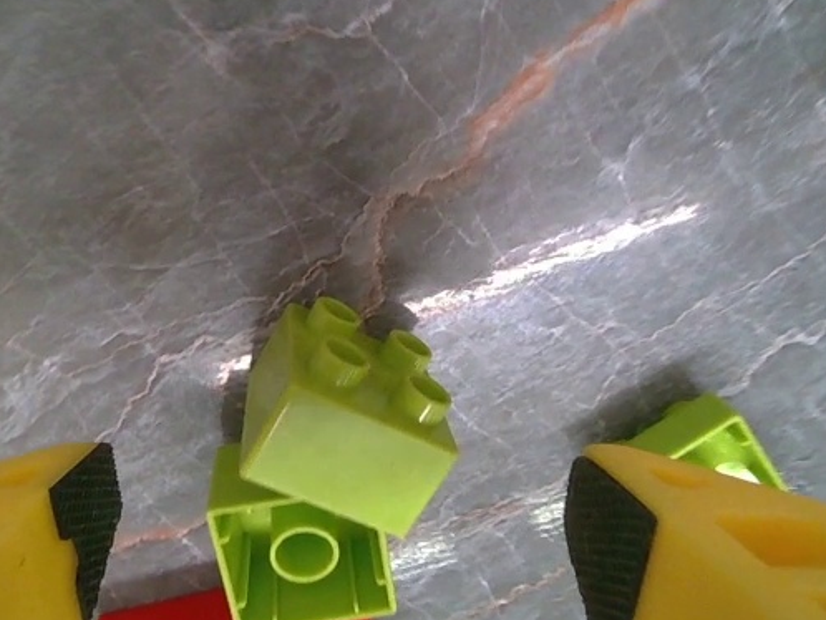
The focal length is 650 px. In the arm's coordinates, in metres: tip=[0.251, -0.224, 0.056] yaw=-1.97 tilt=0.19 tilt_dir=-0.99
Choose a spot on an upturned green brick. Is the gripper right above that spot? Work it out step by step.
Upturned green brick: pixel (304, 556)
Going straight down, the gripper lands at: (335, 432)
Error right in the picture ≈ -0.005 m
Error up in the picture ≈ -0.036 m
Picture right, in the arm's axes = (cos(yaw), sin(yaw)) = (cos(-1.97), sin(-1.97)) = (-0.389, -0.921)
Picture up, in the arm's axes = (-sin(yaw), cos(yaw)) = (0.921, -0.389)
Move = error right × picture right + error up × picture up = -0.005 × (-0.389, -0.921) + (-0.036) × (0.921, -0.389) = (-0.031, 0.019) m
Goal = tip + move = (0.251, -0.224) + (-0.031, 0.019) = (0.220, -0.205) m
Length of the move = √((-0.031)² + 0.019²) = 0.036 m
Lined up (within 0.02 m)? 0.036 ≥ 0.02, so no
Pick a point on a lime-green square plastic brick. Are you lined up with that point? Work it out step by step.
Lime-green square plastic brick: pixel (350, 416)
Going straight down, the gripper lands at: (335, 432)
Error right in the picture ≈ 0.002 m
Error up in the picture ≈ 0.002 m
Picture right, in the arm's axes = (cos(yaw), sin(yaw)) = (cos(-1.97), sin(-1.97)) = (-0.389, -0.921)
Picture up, in the arm's axes = (-sin(yaw), cos(yaw)) = (0.921, -0.389)
Move = error right × picture right + error up × picture up = 0.002 × (-0.389, -0.921) + 0.002 × (0.921, -0.389) = (0.001, -0.003) m
Goal = tip + move = (0.251, -0.224) + (0.001, -0.003) = (0.252, -0.227) m
Length of the move = √(0.001² + (-0.003)²) = 0.003 m
Lined up (within 0.02 m)? 0.003 < 0.02, so yes
